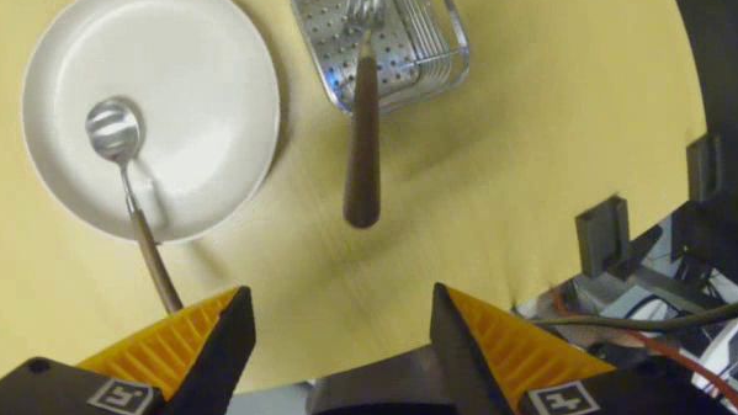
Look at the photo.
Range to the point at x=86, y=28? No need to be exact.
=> Around 223 millimeters.
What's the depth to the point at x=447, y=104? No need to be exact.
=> Around 293 millimeters.
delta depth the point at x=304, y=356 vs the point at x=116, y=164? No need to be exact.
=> Around 71 millimeters.
